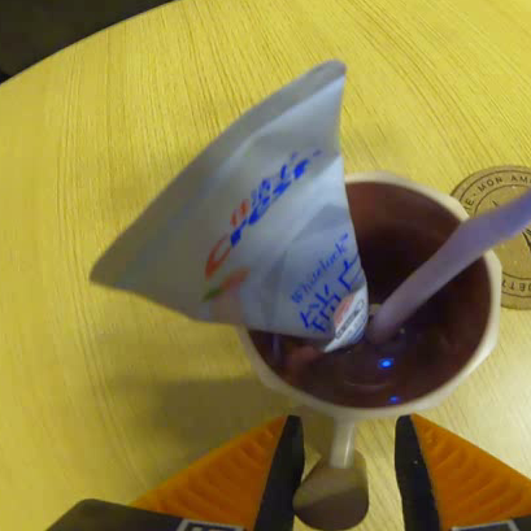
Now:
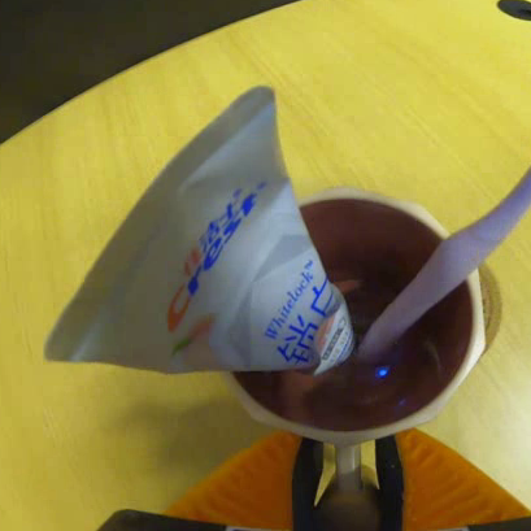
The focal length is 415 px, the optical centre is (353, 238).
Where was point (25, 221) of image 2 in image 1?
[84, 122]
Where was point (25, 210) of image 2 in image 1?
[85, 112]
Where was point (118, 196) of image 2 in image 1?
[198, 103]
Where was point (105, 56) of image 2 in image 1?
out of view
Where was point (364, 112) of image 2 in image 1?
[459, 55]
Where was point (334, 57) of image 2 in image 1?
[428, 3]
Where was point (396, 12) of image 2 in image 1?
out of view
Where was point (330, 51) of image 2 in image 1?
out of view
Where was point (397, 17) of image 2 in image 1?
out of view
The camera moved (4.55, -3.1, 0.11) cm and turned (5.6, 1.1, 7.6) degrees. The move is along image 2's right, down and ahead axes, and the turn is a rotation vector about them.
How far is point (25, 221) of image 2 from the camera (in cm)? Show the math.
Same point in image 1: (84, 122)
Lens distortion: too large to triangulate
Estimated depth ≈ 25.9 cm
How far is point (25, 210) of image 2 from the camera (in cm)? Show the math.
Same point in image 1: (85, 112)
Lens distortion: too large to triangulate
Estimated depth ≈ 26.4 cm
